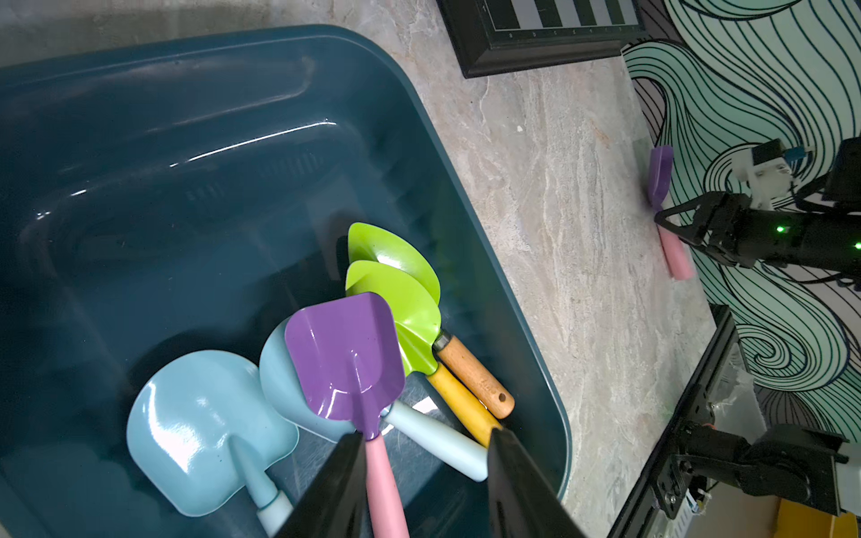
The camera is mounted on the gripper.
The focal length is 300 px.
**Question:** If the pale blue shovel seen at (207, 434) were packed so it is in the same image column as the purple shovel seen at (339, 335), would that mean pushing it left?
**Answer:** no

**Question:** Sweeping sideways from the photo's centre, which direction gets you to the pale blue shovel seen at (207, 434) before you hit the edge, right or left?
**Answer:** left

